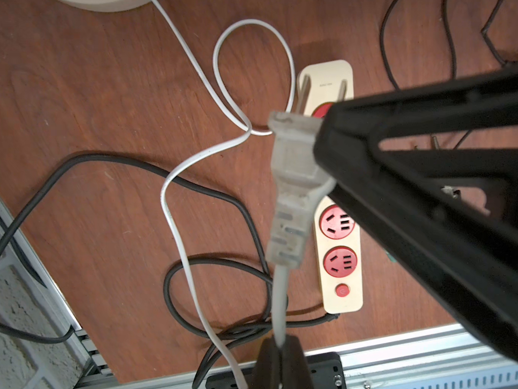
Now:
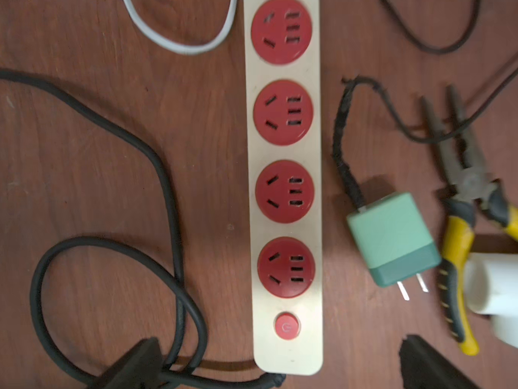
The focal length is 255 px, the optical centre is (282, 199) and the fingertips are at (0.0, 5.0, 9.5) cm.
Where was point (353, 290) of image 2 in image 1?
[377, 265]
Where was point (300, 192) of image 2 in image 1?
[347, 222]
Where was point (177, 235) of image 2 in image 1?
[260, 247]
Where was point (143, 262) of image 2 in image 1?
[239, 267]
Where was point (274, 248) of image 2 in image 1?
[333, 253]
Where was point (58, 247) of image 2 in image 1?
[177, 269]
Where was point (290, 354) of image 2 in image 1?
[345, 303]
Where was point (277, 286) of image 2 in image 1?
[336, 272]
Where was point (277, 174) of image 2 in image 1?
[333, 214]
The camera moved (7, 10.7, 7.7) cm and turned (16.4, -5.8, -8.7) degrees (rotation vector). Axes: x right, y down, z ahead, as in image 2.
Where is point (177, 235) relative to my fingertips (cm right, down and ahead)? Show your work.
Same point in image 1: (260, 247)
Lens distortion: small
With the camera's turn undone = (260, 247) rotated by (-16.4, 5.8, 8.7) degrees = (271, 326)
Disparity in x = 271 − 177 = 94 px
Pixels from centre = 271 − 282 = -11 px
Depth = (focal length × move right − pixels from centre × move ahead) ÷ disparity = (255 × 7 − (-11) × 7.7) ÷ 94 = (1785 − (-84.7)) ÷ 94 = 1869.7 ÷ 94 = 19.9 cm
Right of the camera ≈ -8.2 cm
Down from the camera ≈ 2.6 cm
Offset = (right, down, depth) − fingertips = (-8.2, 2.6, 19.9) − (0.0, 5.0, 9.5) = (-8.2, -2.4, 10.4) cm
Would closing now pinch that exact spot? no
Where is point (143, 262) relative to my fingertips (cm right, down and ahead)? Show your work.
Same point in image 1: (239, 267)
Lens distortion: small
With the camera's turn undone = (239, 267) rotated by (-16.4, 5.8, 8.7) degrees = (245, 346)
Disparity in x = 245 − 143 = 102 px
Pixels from centre = 245 − 282 = -37 px
Depth = (focal length × move right − pixels from centre × move ahead) ÷ disparity = (255 × 7 − (-37) × 7.7) ÷ 102 = (1785 − (-284.9)) ÷ 102 = 2069.9 ÷ 102 = 20.3 cm
Right of the camera ≈ -11.1 cm
Down from the camera ≈ 4.6 cm
Offset = (right, down, depth) − fingertips = (-11.1, 4.6, 20.3) − (0.0, 5.0, 9.5) = (-11.1, -0.4, 10.8) cm
Would closing now pinch that exact spot? no
